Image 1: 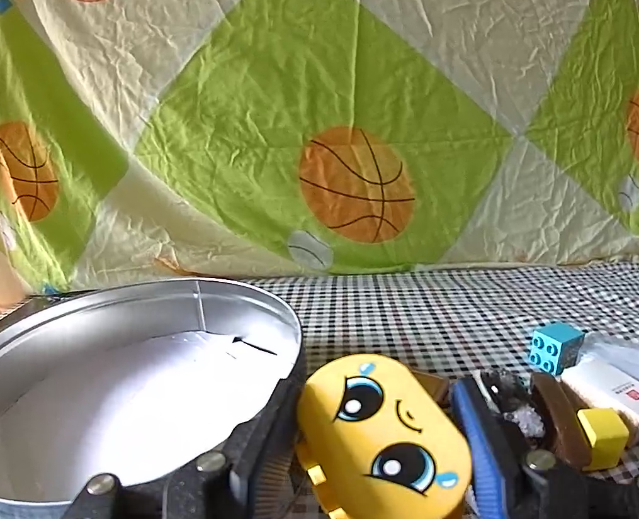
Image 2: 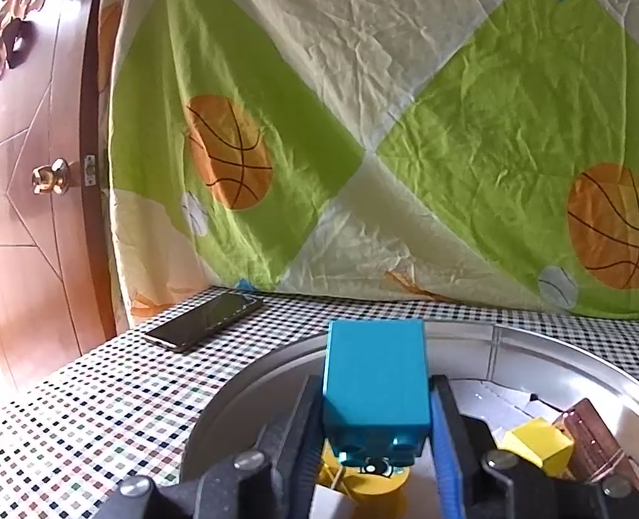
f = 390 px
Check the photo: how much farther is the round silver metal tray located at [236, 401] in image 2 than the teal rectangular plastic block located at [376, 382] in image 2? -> Approx. 11.2 cm
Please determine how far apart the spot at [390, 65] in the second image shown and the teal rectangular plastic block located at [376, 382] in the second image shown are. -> Approx. 40.6 cm
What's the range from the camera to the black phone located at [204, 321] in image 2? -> Approx. 45.4 cm
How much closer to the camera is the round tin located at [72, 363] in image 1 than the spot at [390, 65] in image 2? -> 10.7 cm
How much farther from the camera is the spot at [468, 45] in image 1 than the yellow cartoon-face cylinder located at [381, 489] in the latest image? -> 29.2 cm
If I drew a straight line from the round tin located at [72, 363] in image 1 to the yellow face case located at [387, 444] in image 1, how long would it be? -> Approx. 33.3 cm
